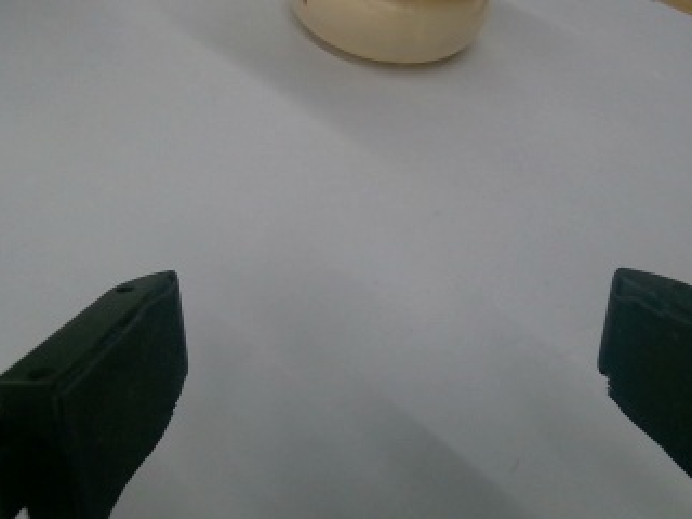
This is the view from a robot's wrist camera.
- Which is nearer to the camera, would you say: the spot at (130, 156) or the spot at (675, 318)? Reply in plain English.
- I'd say the spot at (675, 318).
- Which is nearer to the camera, would you say: the spot at (474, 126) or the spot at (96, 232)? Reply in plain English.
- I'd say the spot at (96, 232).
- Which is nearer to the camera, would you say: the spot at (669, 74) or the spot at (602, 191)? Reply in plain English.
- I'd say the spot at (602, 191).
- what is distance of the spot at (550, 446) to the camera
Report lengths in cm. Reply in plain English.
- Roughly 13.0 cm.
